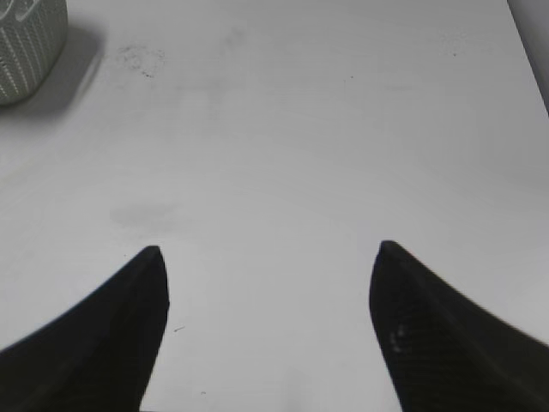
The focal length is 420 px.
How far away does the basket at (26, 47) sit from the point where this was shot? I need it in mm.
369 millimetres
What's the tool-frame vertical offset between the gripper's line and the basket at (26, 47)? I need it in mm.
34 millimetres up
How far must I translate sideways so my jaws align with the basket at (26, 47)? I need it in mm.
208 millimetres to the left
